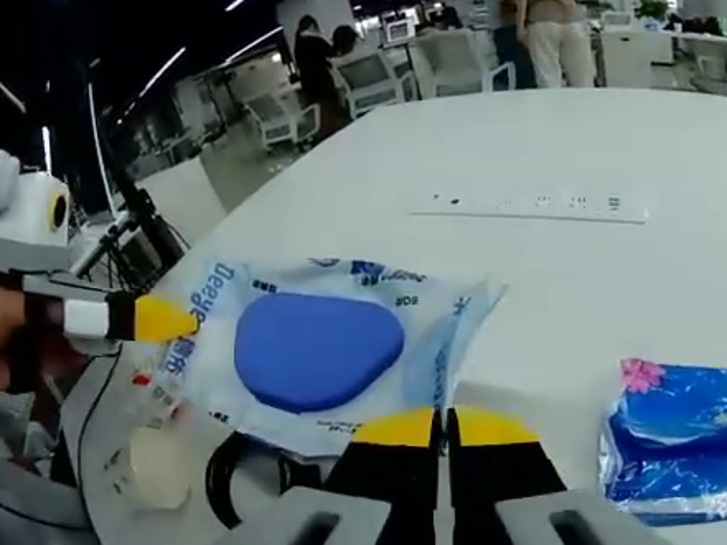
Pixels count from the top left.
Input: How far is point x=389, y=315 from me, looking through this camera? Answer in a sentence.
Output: The depth is 0.185 meters.
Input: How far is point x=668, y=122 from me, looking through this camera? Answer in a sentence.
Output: The depth is 0.402 meters.
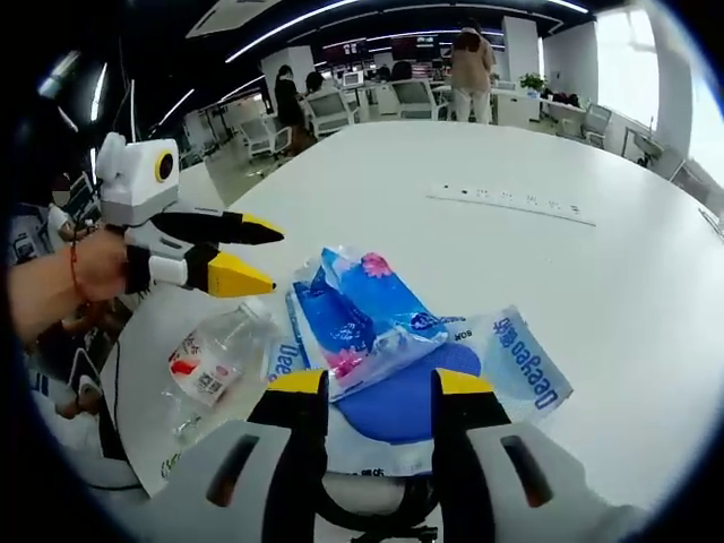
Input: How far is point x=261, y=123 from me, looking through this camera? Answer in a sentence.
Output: The depth is 2.338 meters.
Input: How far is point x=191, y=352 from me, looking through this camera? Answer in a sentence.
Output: The depth is 0.149 meters.
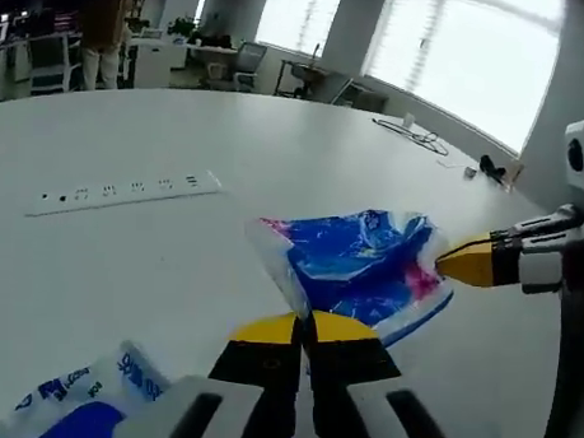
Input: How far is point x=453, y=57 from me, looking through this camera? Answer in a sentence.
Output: The depth is 1.653 meters.
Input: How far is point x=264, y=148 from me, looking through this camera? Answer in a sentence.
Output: The depth is 0.550 meters.
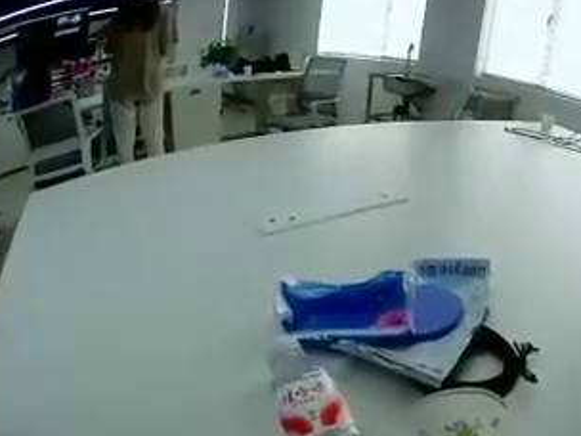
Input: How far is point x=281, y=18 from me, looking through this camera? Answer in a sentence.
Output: The depth is 5.313 meters.
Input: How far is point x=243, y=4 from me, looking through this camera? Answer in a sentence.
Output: The depth is 6.313 meters.
